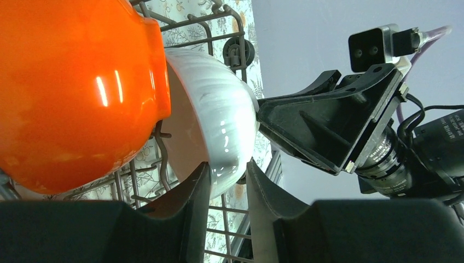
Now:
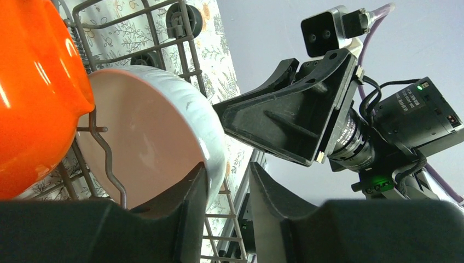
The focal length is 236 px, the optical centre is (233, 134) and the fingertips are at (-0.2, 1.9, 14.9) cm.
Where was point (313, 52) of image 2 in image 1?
[357, 67]
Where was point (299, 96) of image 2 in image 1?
[336, 103]
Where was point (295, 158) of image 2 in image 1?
[324, 162]
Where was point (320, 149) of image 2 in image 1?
[351, 159]
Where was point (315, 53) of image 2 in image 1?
[359, 68]
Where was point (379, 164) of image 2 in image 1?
[414, 191]
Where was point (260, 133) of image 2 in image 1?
[293, 131]
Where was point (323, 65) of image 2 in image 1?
[365, 77]
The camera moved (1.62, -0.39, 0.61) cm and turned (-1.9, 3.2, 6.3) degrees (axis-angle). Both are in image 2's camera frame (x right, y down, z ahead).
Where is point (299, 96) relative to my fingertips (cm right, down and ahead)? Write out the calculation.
Same point in image 1: (336, 103)
Lens distortion: small
Without the rotation = (336, 103) rotated by (1.9, -3.2, -6.3) degrees = (317, 86)
Disparity in x = 317 - 299 = 18 px
Pixels from centre = 317 - 233 = 84 px
Depth = (focal length * move right - pixels from centre * move ahead) / disparity = (236 * 1.62 - 84 * 0.61) / 18 = (382.32 - 51.24) / 18 = 331.08 / 18 = 18.4 cm
Right of the camera = (x - centre x) * depth / focal length = (299 - 233) * 18.4 / 236 = 5.1 cm
Down from the camera = (y - centre y) * depth / focal length = (96 - 134) * 18.4 / 236 = -3.0 cm
Offset = (right, down, depth) - fingertips = (5.1, -3.0, 18.4) - (-0.2, 1.9, 14.9) = (5.3, -4.9, 3.5) cm
Between the fingers? no
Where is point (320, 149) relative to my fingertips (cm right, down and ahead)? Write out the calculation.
Same point in image 1: (351, 159)
Lens distortion: small
Without the rotation = (351, 159) rotated by (1.9, -3.2, -6.3) degrees = (336, 139)
Disparity in x = 336 - 320 = 16 px
Pixels from centre = 336 - 233 = 103 px
Depth = (focal length * move right - pixels from centre * move ahead) / disparity = (236 * 1.62 - 103 * 0.61) / 16 = (382.32 - 62.83) / 16 = 319.49 / 16 = 20.0 cm
Right of the camera = (x - centre x) * depth / focal length = (320 - 233) * 20.0 / 236 = 7.4 cm
Down from the camera = (y - centre y) * depth / focal length = (149 - 134) * 20.0 / 236 = 1.3 cm
Offset = (right, down, depth) - fingertips = (7.4, 1.3, 20.0) - (-0.2, 1.9, 14.9) = (7.6, -0.6, 5.1) cm
Between the fingers? no
